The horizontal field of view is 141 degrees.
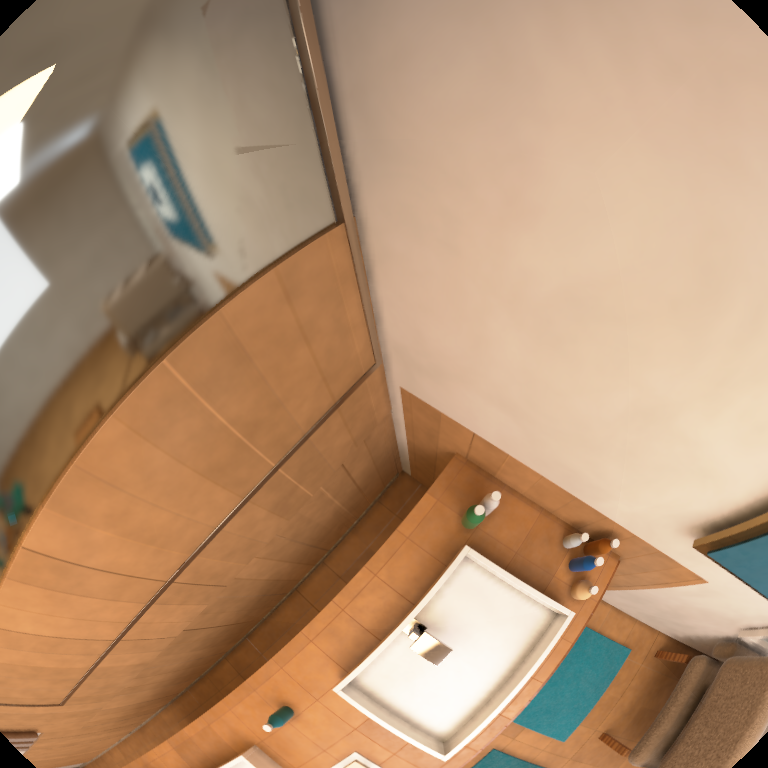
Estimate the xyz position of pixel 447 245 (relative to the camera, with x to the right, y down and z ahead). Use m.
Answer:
(0.130, -0.284, 0.588)

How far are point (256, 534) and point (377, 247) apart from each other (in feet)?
3.624

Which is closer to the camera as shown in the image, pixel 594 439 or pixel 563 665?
pixel 594 439

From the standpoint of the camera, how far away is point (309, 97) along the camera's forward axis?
428 mm

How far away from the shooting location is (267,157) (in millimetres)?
453

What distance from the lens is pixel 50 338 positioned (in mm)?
292

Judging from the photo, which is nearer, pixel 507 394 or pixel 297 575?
pixel 507 394

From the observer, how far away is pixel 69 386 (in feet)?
1.148

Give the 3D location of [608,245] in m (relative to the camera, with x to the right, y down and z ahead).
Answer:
(0.342, -0.211, 0.356)

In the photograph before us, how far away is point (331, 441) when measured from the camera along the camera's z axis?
1.175 m

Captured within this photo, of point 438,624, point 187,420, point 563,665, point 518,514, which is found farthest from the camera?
point 563,665

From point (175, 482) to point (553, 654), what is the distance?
4.732 ft

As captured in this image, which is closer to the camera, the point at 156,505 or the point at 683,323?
the point at 683,323

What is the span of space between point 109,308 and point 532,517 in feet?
4.827

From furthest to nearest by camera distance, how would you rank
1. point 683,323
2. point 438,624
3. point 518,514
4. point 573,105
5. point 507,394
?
point 518,514 > point 438,624 > point 507,394 > point 683,323 > point 573,105

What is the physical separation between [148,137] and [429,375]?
97.3 cm

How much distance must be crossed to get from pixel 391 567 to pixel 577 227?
1.221 metres

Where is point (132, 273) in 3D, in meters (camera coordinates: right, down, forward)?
(-0.418, -0.184, 0.378)

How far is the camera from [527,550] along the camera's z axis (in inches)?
40.88

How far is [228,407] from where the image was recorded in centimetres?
68.8

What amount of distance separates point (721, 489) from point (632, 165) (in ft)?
2.424

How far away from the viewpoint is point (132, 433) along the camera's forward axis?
49.0cm

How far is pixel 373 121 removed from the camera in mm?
449
